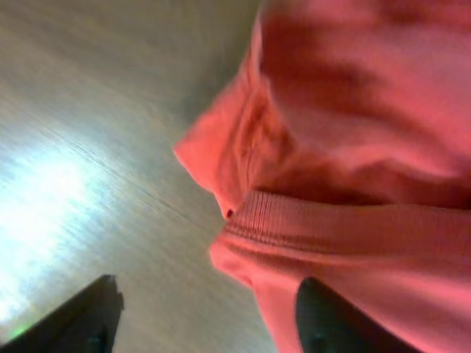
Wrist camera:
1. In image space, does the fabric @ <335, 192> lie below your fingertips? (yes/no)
No
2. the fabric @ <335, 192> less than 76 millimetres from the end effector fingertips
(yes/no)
No
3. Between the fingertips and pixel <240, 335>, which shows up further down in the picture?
Pixel <240, 335>
